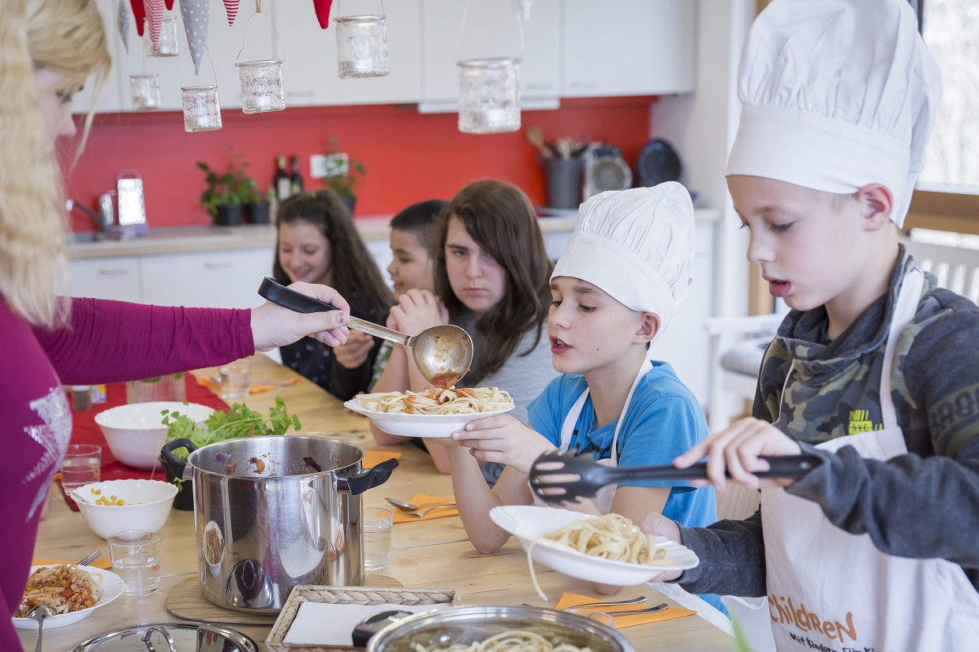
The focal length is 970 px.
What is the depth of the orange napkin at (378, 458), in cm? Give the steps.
Edge pixels: (362, 459), (399, 459)
True size ≈ 8.6 cm
Size in the image = 399 - 362 = 37 px
Distance = focal length × true size / size in the image = 970 × 8.6 / 37 = 225.5 cm
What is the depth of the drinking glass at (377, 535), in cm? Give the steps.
Edge pixels: (377, 507), (377, 569)
True size ≈ 10.1 cm
Size in the image = 569 - 507 = 62 px
Distance = focal length × true size / size in the image = 970 × 10.1 / 62 = 158.0 cm
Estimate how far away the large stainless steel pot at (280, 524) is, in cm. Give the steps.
Edge pixels: (161, 462), (398, 462)
True size ≈ 33.1 cm
Size in the image = 398 - 161 = 237 px
Distance = focal length × true size / size in the image = 970 × 33.1 / 237 = 135.5 cm
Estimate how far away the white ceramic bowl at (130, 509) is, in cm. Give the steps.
Edge pixels: (76, 503), (177, 489)
True size ≈ 17.6 cm
Size in the image = √((177 - 76)² + (503 - 489)²) = 102 px
Distance = focal length × true size / size in the image = 970 × 17.6 / 102 = 167.4 cm
